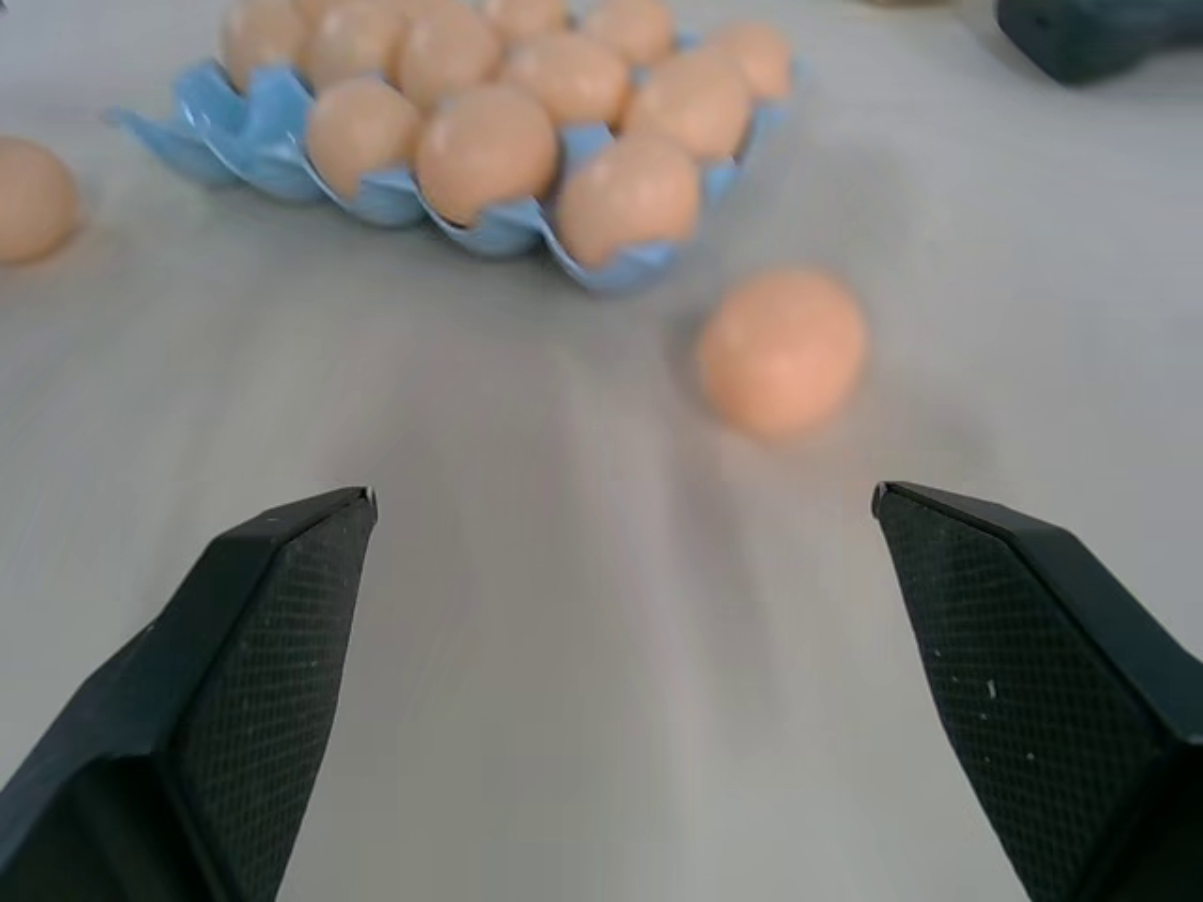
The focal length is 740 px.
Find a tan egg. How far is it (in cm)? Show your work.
Position in the image: (566, 70)
Endpoints: (513, 50), (624, 106)
Apparent span = sqrt((624 - 513)^2 + (106 - 50)^2) = 124 px
Physical span: about 4.7 cm
Distance from the camera = focal length * physical span / apparent span = 740 * 4.7 / 124 = 28.0 cm
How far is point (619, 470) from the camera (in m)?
0.201
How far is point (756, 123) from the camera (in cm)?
27.9
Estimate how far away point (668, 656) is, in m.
0.164
